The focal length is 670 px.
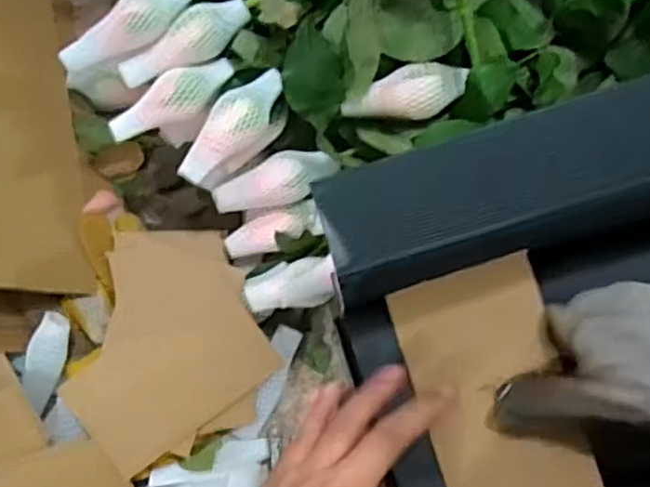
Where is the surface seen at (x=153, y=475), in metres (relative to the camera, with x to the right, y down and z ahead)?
(-0.122, 0.164, 0.451)

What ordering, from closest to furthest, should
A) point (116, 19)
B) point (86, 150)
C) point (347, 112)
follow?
point (116, 19) → point (347, 112) → point (86, 150)

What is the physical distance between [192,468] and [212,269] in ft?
0.46

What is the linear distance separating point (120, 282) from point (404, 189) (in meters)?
0.23

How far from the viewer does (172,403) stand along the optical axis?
45.9 cm

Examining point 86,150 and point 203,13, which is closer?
point 203,13

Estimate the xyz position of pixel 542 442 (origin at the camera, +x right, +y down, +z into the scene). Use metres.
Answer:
(0.119, 0.111, 0.375)

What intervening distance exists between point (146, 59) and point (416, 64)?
0.548ft

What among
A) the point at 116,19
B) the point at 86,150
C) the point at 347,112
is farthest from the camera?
the point at 86,150

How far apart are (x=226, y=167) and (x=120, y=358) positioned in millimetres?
151

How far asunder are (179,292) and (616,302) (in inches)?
10.78

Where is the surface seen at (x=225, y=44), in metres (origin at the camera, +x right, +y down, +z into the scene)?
(-0.062, -0.118, 0.425)

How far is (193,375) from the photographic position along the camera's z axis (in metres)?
0.47

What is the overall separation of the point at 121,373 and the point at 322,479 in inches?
7.46

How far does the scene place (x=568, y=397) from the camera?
0.34 meters

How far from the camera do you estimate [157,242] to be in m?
0.47

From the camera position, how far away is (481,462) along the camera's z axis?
1.247ft

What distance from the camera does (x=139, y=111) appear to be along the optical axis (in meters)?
0.42

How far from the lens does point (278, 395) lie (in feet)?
1.58

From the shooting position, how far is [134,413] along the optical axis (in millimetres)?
453

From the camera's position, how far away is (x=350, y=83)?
44.1 centimetres

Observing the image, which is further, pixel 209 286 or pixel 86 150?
pixel 86 150

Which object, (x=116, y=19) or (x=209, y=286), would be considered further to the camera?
(x=209, y=286)
